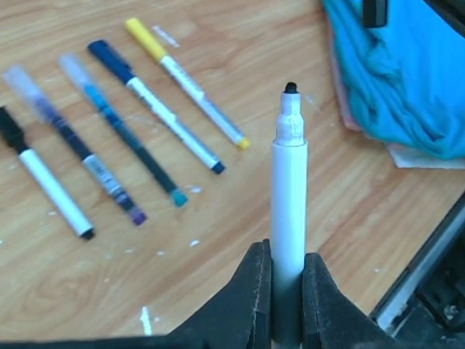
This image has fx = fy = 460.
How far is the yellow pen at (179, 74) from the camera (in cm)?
37.8
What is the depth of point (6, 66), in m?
0.321
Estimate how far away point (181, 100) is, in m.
0.379
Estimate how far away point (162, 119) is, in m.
0.358
